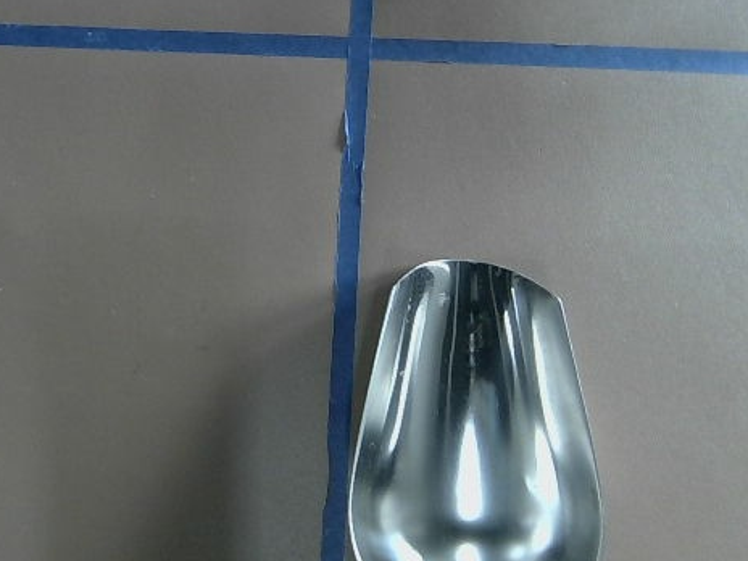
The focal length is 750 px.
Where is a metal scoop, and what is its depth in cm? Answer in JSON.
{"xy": [476, 486], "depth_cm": 30.6}
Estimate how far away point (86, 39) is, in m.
0.343
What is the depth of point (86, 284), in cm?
34.0
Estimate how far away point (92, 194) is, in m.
0.341
